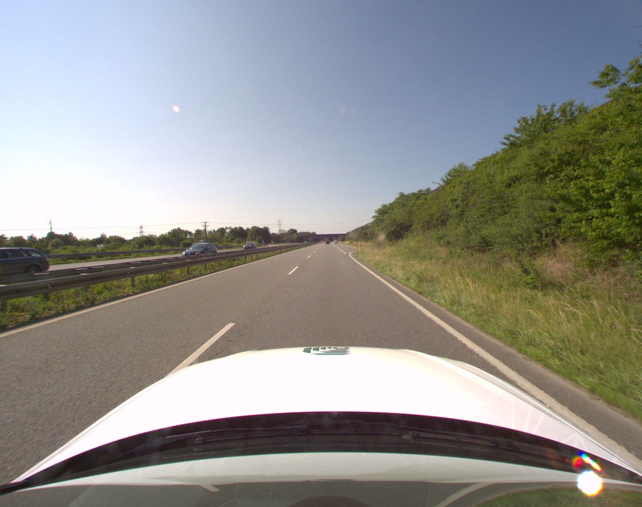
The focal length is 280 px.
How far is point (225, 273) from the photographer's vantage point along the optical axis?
1396cm

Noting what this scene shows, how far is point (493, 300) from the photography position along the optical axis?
218 inches

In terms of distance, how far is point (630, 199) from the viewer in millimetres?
5994

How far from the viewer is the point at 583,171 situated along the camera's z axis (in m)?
8.10

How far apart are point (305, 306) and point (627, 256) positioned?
682cm

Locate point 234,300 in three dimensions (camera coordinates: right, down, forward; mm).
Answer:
(-2279, 1201, 7567)

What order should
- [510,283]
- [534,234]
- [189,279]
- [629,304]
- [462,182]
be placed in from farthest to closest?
[462,182], [189,279], [534,234], [510,283], [629,304]

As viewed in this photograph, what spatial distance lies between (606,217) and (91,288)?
14.7 metres

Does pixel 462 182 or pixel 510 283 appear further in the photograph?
pixel 462 182

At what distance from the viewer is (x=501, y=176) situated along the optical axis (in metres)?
11.9

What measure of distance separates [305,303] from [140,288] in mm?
6309

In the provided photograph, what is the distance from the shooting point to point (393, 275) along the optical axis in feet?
36.9

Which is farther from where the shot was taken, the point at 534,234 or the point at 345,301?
the point at 534,234

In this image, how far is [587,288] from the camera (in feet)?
21.2

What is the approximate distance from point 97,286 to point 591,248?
14.5 m

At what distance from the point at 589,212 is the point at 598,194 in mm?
782

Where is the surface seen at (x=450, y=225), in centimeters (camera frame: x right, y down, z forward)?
(797, -169, 1735)

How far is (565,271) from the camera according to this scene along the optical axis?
7.69m

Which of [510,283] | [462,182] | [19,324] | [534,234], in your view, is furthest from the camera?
[462,182]

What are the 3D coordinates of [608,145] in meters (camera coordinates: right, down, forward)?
(8.05, -2.98, 7.78)

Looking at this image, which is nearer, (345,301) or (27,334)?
(27,334)

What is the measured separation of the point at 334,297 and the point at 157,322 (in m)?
4.09

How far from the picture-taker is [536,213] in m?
9.24
